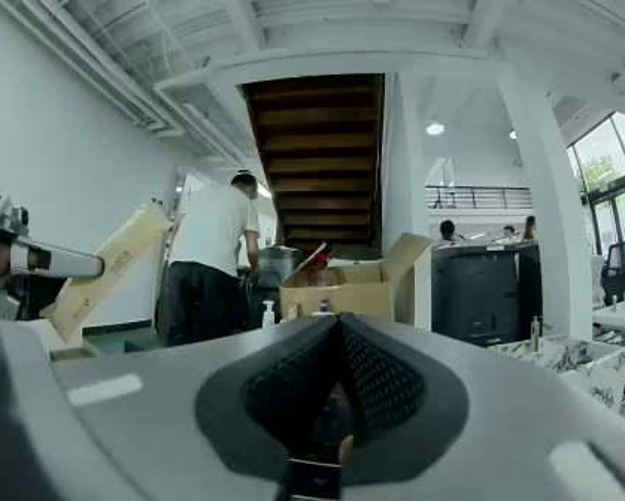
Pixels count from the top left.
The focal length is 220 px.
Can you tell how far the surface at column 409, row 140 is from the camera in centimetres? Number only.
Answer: 123
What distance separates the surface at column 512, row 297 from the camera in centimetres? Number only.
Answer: 110
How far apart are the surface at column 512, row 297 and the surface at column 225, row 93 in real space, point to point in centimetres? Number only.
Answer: 272
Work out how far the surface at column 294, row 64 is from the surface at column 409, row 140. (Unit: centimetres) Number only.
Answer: 103
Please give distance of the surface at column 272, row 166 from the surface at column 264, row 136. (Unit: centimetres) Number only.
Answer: 34
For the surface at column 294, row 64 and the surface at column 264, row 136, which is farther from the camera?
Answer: surface at column 264, row 136
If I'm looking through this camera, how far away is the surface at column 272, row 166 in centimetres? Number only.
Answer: 237
